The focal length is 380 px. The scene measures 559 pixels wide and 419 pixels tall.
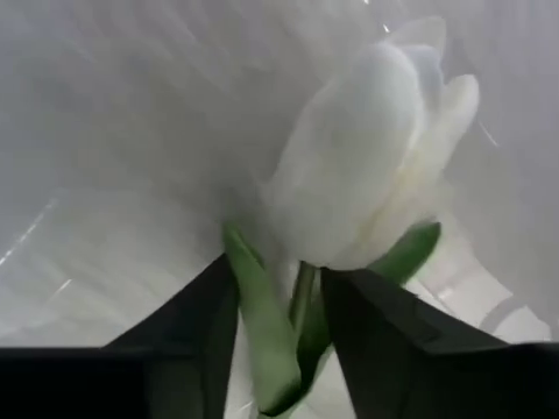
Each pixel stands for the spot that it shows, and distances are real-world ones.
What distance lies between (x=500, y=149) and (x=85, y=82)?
0.101 meters

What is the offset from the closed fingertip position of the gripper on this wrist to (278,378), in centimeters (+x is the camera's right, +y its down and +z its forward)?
(-0.3, 3.2, 0.1)

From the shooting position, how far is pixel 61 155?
0.090 meters

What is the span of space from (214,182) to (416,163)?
4.9 centimetres

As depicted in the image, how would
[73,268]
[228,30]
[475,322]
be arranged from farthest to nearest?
[475,322] > [73,268] > [228,30]

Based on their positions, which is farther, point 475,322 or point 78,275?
point 475,322

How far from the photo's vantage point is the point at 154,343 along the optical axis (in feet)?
0.188

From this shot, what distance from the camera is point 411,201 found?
9.4 centimetres

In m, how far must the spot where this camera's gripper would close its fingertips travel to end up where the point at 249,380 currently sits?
0.045

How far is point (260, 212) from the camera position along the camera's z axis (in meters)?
0.099

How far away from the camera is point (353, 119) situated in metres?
0.083

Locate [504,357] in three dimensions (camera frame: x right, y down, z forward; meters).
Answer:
(0.025, 0.016, 0.043)

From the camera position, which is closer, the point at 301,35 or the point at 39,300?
the point at 301,35

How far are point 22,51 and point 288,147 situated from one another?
0.202 ft

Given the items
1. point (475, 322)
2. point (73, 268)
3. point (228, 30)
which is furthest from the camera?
point (475, 322)

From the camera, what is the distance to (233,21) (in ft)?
0.255

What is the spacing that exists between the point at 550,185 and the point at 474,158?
26 millimetres

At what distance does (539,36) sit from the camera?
3.33 inches

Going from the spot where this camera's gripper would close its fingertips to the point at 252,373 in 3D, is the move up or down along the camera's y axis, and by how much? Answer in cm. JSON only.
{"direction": "down", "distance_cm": 3.2}

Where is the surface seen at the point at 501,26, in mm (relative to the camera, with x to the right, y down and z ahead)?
(47, -39, 83)

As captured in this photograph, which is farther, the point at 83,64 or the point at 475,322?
the point at 475,322

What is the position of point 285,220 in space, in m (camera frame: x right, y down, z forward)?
(0.001, 0.003, 0.094)

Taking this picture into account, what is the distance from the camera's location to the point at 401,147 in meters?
0.086

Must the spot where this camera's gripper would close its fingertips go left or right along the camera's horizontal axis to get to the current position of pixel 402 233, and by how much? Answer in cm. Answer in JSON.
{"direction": "right", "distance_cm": 2.9}

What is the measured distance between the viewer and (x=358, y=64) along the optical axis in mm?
81

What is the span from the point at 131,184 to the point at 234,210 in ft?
0.090

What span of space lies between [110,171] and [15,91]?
0.027 m
